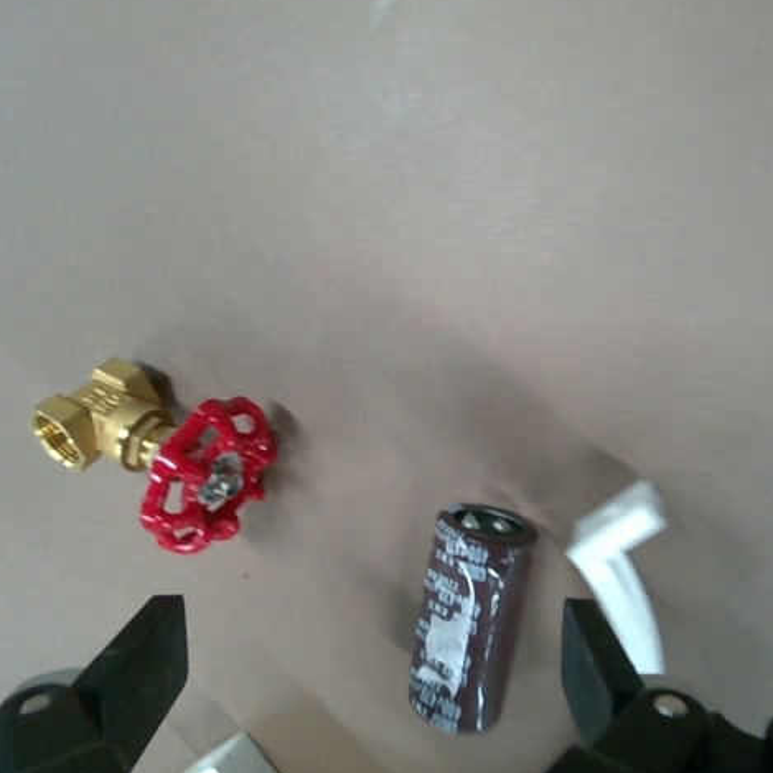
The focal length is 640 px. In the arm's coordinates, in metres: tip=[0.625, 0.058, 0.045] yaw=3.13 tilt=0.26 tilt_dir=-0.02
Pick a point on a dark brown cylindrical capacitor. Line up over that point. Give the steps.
Dark brown cylindrical capacitor: at (467, 618)
Going straight down, the gripper lands at: (422, 565)
Gap right in the image ≈ 0.020 m
Gap up in the image ≈ -0.005 m
Image right, in the arm's axes = (cos(yaw), sin(yaw)) = (cos(3.13), sin(3.13)) = (-1.000, 0.012)
Image up, in the arm's axes = (-sin(yaw), cos(yaw)) = (-0.012, -1.000)
Move = gap right * image right + gap up * image up = 0.020 * (-1.000, 0.012) + (-0.005) * (-0.012, -1.000) = (-0.020, 0.005) m
New position = tip + move = (0.625, 0.058) + (-0.020, 0.005) = (0.605, 0.063) m
Length of the move = sqrt((-0.020)^2 + 0.005^2) = 0.021 m
Lined up already (within 0.02 m)? 0.021 >= 0.02, so no
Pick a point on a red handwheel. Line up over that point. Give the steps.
Red handwheel: at (160, 457)
Going straight down, the gripper lands at: (422, 565)
Gap right in the image ≈ -0.063 m
Gap up in the image ≈ 0.043 m
Image right, in the arm's axes = (cos(yaw), sin(yaw)) = (cos(3.13), sin(3.13)) = (-1.000, 0.012)
Image up, in the arm's axes = (-sin(yaw), cos(yaw)) = (-0.012, -1.000)
Move = gap right * image right + gap up * image up = -0.063 * (-1.000, 0.012) + 0.043 * (-0.012, -1.000) = (0.062, -0.044) m
New position = tip + move = (0.625, 0.058) + (0.062, -0.044) = (0.687, 0.014) m
Length of the move = sqrt(0.062^2 + (-0.044)^2) = 0.076 m
Lined up already (within 0.02 m)? 0.076 >= 0.02, so no
